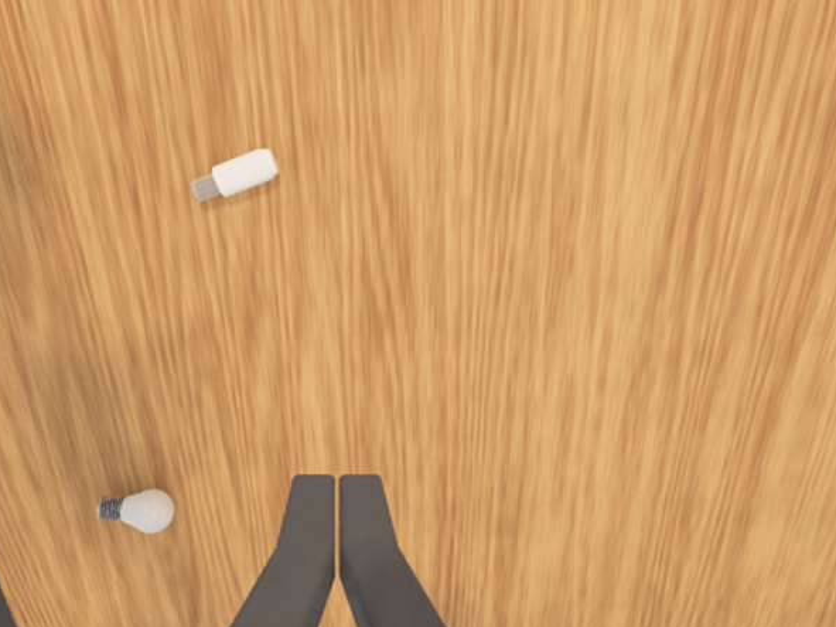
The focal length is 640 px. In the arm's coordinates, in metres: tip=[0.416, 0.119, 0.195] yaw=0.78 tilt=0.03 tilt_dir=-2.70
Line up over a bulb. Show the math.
Bulb: at (139, 510)
Spot straight below the gripper: (347, 200)
Gap right in the picture ≈ -0.141 m
Gap up in the picture ≈ -0.209 m
Picture right, in the arm's axes = (cos(yaw), sin(yaw)) = (cos(0.78), sin(0.78)) = (0.711, 0.703)
Picture up, in the arm's axes = (-sin(yaw), cos(yaw)) = (-0.703, 0.711)
Move = gap right * picture right + gap up * picture up = -0.141 * (0.711, 0.703) + (-0.209) * (-0.703, 0.711) = (0.047, -0.248) m
Target = tip + move = (0.416, 0.119) + (0.047, -0.248) = (0.463, -0.129) m
Distance to move = sqrt(0.047^2 + (-0.248)^2) = 0.252 m
Lined up already (within 0.02 m)? 0.252 >= 0.02, so no
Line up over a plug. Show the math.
Plug: at (236, 174)
Spot straight below the gripper: (347, 200)
Gap right in the picture ≈ -0.060 m
Gap up in the picture ≈ 0.017 m
Picture right, in the arm's axes = (cos(yaw), sin(yaw)) = (cos(0.78), sin(0.78)) = (0.711, 0.703)
Picture up, in the arm's axes = (-sin(yaw), cos(yaw)) = (-0.703, 0.711)
Move = gap right * picture right + gap up * picture up = -0.060 * (0.711, 0.703) + 0.017 * (-0.703, 0.711) = (-0.055, -0.030) m
Target = tip + move = (0.416, 0.119) + (-0.055, -0.030) = (0.361, 0.089) m
Distance to move = sqrt((-0.055)^2 + (-0.030)^2) = 0.063 m
Lined up already (within 0.02 m)? 0.063 >= 0.02, so no
